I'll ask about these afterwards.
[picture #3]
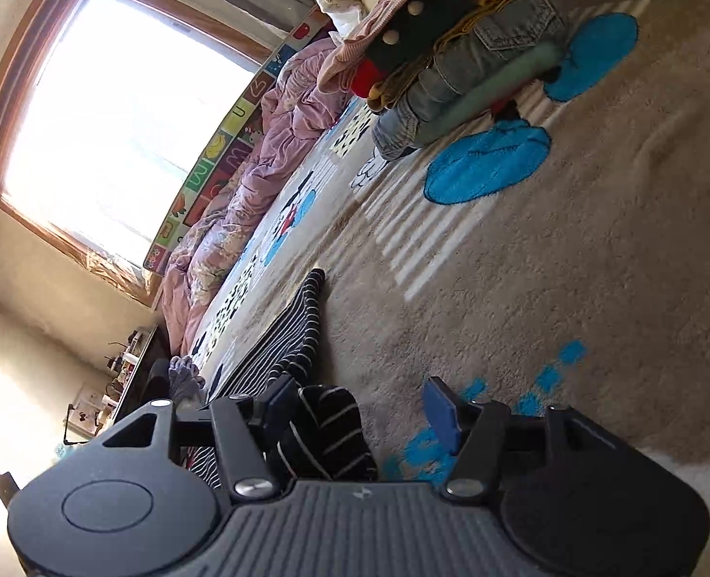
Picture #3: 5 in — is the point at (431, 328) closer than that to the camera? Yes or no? no
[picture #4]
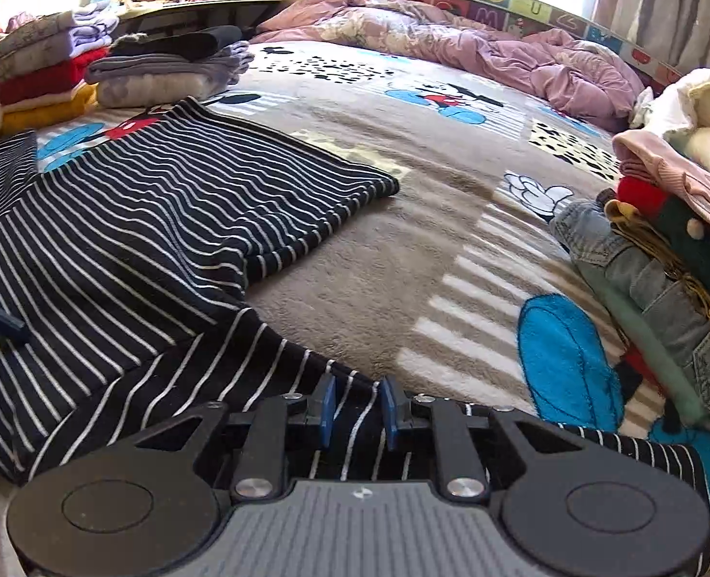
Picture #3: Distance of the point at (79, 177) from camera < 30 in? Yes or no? no
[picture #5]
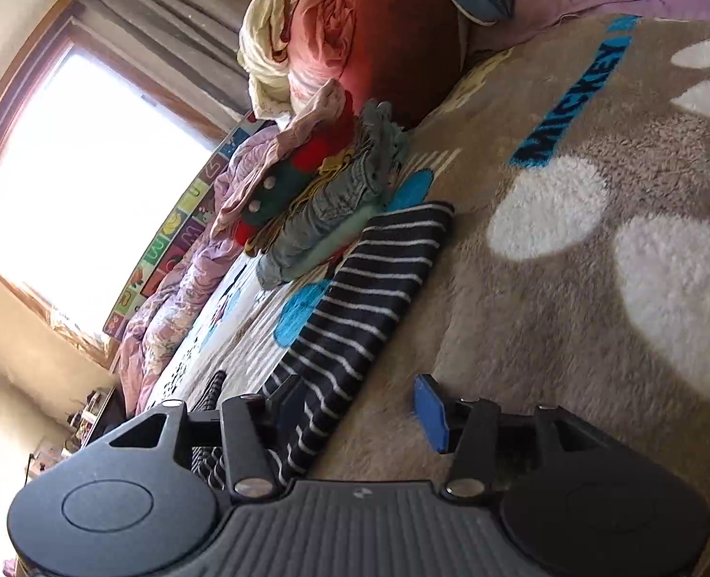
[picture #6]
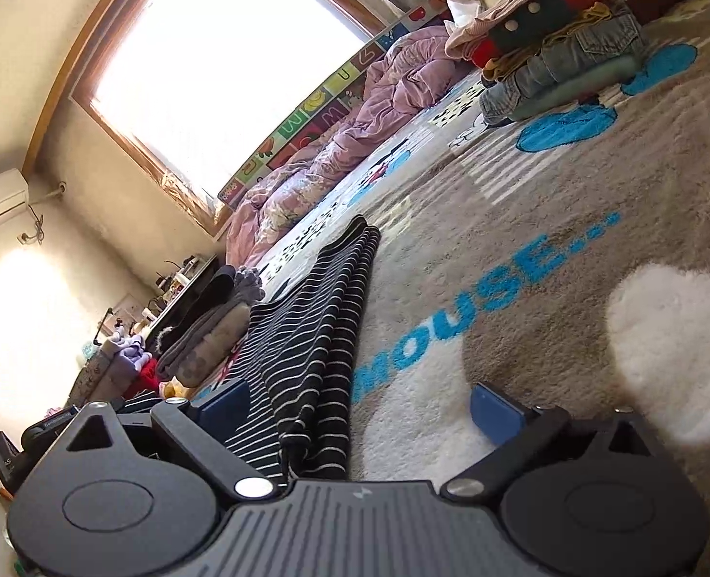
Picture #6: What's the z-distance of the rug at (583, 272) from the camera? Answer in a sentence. From the lens, the rug at (583, 272) is about 5.6 in away.
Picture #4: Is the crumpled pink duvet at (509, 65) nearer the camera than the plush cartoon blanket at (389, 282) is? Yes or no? no
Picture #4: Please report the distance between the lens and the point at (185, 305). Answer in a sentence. The point at (185, 305) is at a depth of 6.5 in.
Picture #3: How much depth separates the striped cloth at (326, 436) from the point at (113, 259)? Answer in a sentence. The difference in camera distance, the point at (113, 259) minus the striped cloth at (326, 436), is 65.2 in.
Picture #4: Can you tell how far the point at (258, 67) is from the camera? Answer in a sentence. From where the picture was taken, the point at (258, 67) is about 27.7 in away.
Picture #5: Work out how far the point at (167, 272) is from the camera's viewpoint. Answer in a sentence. Along the camera's viewing axis, the point at (167, 272) is 69.6 in out.
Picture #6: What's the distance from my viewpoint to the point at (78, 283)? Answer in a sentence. The distance from the camera to the point at (78, 283) comes out to 74.7 in.
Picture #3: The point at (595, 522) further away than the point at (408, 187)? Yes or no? no
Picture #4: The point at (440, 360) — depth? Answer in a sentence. The distance from the camera to the point at (440, 360) comes out to 7.1 in.
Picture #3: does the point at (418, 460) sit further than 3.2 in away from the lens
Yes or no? yes
